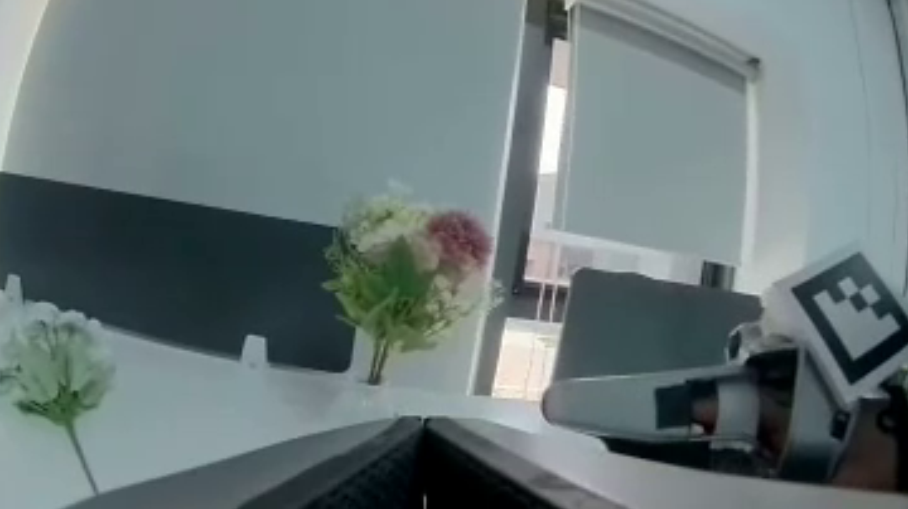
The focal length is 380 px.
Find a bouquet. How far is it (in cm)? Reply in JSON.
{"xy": [404, 273], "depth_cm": 32.4}
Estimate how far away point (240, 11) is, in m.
0.735
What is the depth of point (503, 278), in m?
0.904
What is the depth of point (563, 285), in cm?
92.3
